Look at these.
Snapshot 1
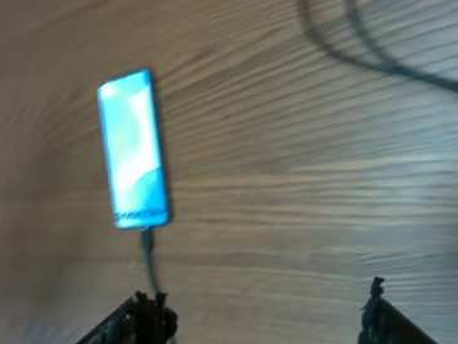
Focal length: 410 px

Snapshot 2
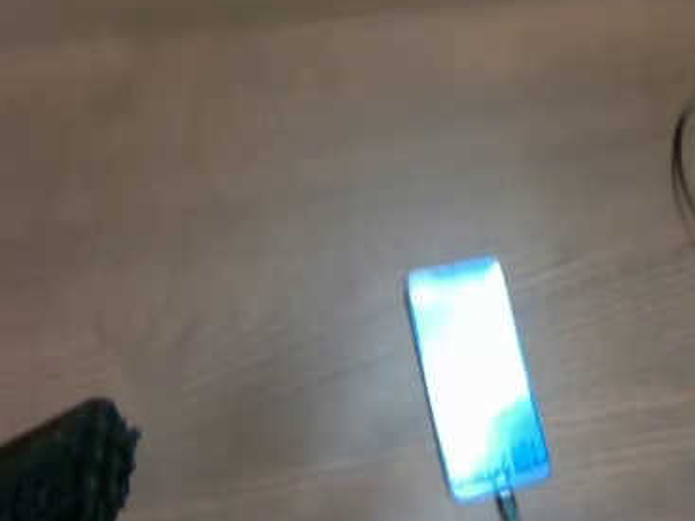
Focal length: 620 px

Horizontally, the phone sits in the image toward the right.
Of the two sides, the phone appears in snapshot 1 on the left.
